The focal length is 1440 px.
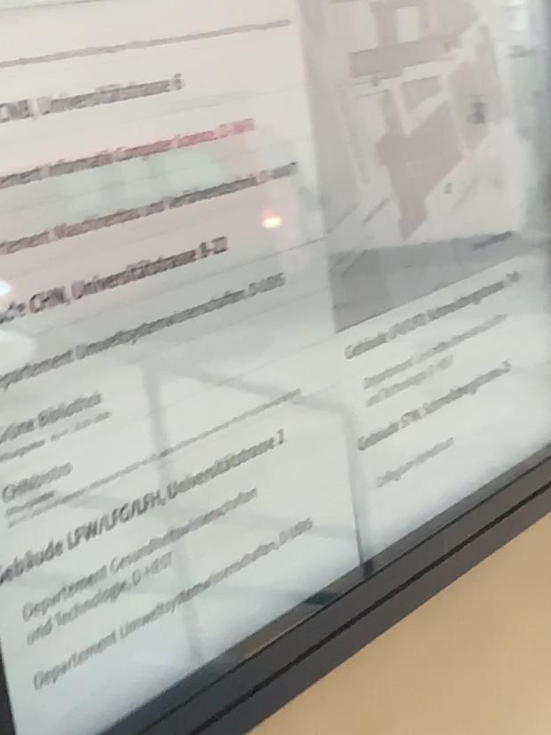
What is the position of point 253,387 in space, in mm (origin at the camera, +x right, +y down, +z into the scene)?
(-18, 16, 1138)

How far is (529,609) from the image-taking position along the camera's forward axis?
1.61 meters

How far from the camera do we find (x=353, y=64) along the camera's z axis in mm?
1233

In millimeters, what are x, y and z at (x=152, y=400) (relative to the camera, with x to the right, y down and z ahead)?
(-90, 24, 1046)

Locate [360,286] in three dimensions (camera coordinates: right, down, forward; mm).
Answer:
(74, -71, 1264)

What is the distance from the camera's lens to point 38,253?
95cm

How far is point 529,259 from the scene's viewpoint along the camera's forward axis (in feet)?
4.89

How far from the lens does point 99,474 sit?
1008mm

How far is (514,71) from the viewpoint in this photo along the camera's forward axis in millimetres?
1452

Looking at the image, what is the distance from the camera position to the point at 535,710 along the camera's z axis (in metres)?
1.62

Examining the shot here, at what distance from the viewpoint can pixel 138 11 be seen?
1.02 meters

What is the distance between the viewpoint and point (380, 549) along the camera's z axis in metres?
1.30
